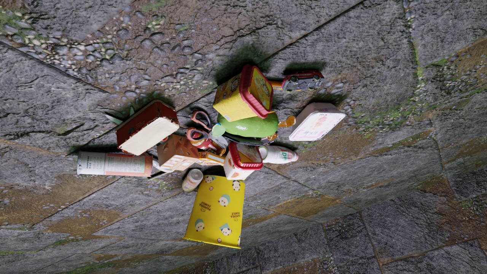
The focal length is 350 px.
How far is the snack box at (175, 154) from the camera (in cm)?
112.3
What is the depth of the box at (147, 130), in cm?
94.5
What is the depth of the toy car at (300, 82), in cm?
94.5
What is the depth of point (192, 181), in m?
1.354
